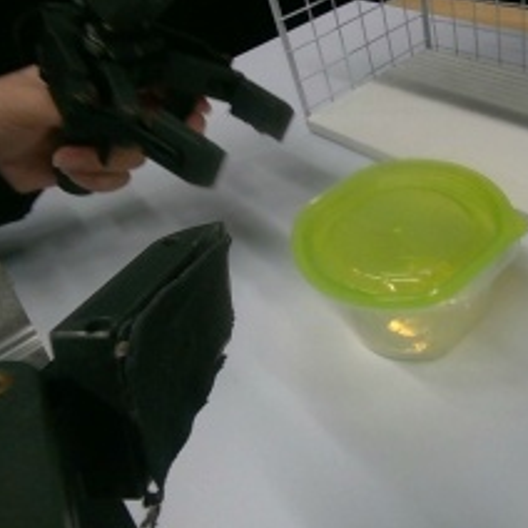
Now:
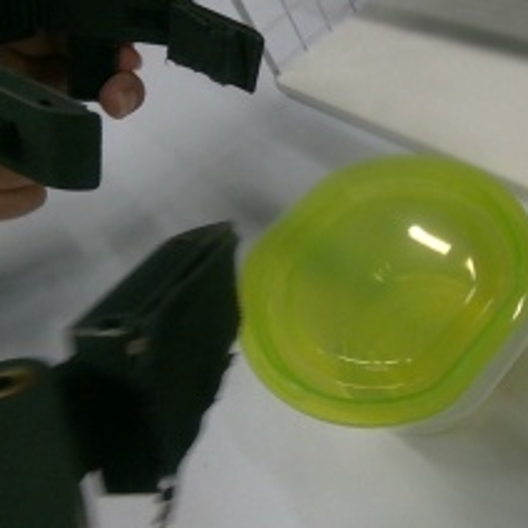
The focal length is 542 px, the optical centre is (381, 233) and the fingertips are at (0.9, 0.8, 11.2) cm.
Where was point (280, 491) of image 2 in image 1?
[293, 393]
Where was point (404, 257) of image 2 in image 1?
[414, 222]
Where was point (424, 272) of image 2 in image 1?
[430, 233]
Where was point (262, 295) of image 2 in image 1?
[313, 230]
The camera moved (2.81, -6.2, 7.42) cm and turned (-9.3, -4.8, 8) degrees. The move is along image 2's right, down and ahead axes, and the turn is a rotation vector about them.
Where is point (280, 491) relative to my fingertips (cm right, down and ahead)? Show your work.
Same point in image 1: (293, 393)
Lens distortion: small
Without the rotation = (293, 393) rotated by (9.3, 4.8, -8) degrees = (357, 307)
Parallax in y = 307 - 491 = -184 px
Pixels from centre = 307 - 233 = 74 px
Depth = (focal length × move down - pixels from centre × move ahead) / parallax = (542 × (-6.2) - 74 × 7.42) / (-184) = (-3360.4 - 549.08) / (-184) = -3909.48 / (-184) = 21.2 cm
Right of the camera = (x - centre x) × depth / focal length = (280 - 381) × 21.2 / 542 = -4.0 cm
Down from the camera = (y - centre y) × depth / focal length = (491 - 233) × 21.2 / 542 = 10.1 cm
From the fingertips = (right, down, depth) - fingertips = (-4.0, 10.1, 21.2) - (0.9, 0.8, 11.2) = (-4.9, 9.3, 10.0) cm
Between the fingers? no
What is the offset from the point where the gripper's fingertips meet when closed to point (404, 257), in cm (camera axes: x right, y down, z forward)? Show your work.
Same point in image 1: (414, 222)
Lens distortion: small
Without the rotation = (414, 222) rotated by (9.3, 4.8, -8) degrees = (453, 125)
Parallax in y = 125 - 257 = -132 px
Pixels from centre = 125 - 233 = -108 px
Depth = (focal length × move down - pixels from centre × move ahead) / parallax = (542 × (-6.2) - (-108) × 7.42) / (-132) = (-3360.4 - (-801.36)) / (-132) = -2559.04 / (-132) = 19.4 cm
Right of the camera = (x - centre x) × depth / focal length = (404 - 381) × 19.4 / 542 = 0.8 cm
Down from the camera = (y - centre y) × depth / focal length = (257 - 233) × 19.4 / 542 = 0.9 cm
From the fingertips = (right, down, depth) - fingertips = (0.8, 0.9, 19.4) - (0.9, 0.8, 11.2) = (-0.1, 0.1, 8.2) cm
Between the fingers? no
